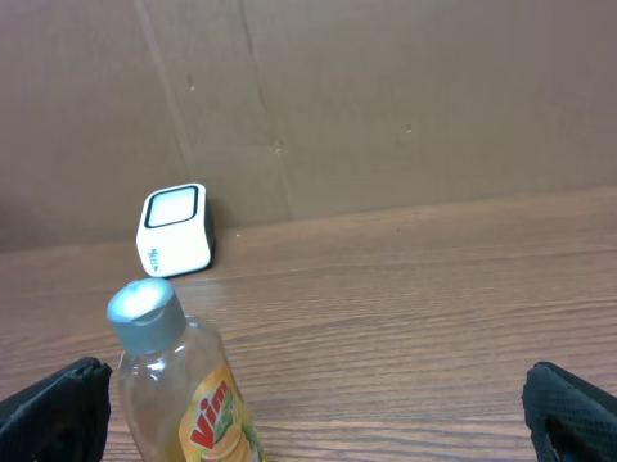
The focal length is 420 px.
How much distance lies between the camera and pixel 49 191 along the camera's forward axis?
0.73 m

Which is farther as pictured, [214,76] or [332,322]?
[214,76]

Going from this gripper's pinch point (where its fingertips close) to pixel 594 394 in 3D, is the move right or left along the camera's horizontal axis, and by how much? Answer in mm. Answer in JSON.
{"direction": "right", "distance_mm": 48}

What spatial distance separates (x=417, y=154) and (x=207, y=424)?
469 millimetres

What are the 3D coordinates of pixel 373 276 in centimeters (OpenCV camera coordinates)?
(7.4, 5.2, 47.1)

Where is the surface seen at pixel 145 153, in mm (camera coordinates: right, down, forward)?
(-252, -121, 658)

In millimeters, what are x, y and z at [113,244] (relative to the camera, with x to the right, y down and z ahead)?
(-329, 23, 718)

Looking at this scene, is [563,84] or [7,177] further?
[7,177]

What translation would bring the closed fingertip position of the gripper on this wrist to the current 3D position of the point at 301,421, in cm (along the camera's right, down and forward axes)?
(-0.9, 10.9, 21.9)

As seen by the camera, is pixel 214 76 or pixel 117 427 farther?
pixel 214 76

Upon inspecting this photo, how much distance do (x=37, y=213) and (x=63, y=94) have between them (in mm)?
238

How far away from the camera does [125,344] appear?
20.2 centimetres

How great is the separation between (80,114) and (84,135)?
0.105ft

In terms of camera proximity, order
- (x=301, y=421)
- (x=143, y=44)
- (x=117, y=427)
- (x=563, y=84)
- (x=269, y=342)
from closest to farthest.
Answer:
(x=301, y=421) < (x=117, y=427) < (x=269, y=342) < (x=563, y=84) < (x=143, y=44)

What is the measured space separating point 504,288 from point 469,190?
22.2 centimetres

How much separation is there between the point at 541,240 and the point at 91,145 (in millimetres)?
659

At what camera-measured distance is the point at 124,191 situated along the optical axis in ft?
2.29

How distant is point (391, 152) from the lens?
58.6 centimetres

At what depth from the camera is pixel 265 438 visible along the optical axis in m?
0.31

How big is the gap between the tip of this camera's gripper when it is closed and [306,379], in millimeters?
272

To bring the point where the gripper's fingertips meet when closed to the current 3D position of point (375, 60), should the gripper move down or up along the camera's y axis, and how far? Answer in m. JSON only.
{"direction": "up", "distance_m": 0.255}

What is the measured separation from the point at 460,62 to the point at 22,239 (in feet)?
2.63

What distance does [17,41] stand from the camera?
0.61m

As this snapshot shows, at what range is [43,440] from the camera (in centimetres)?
7.6

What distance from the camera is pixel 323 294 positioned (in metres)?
0.46

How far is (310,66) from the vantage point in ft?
1.82

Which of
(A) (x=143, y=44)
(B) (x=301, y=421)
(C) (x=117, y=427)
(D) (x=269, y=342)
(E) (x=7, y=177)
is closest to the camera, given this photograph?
(B) (x=301, y=421)
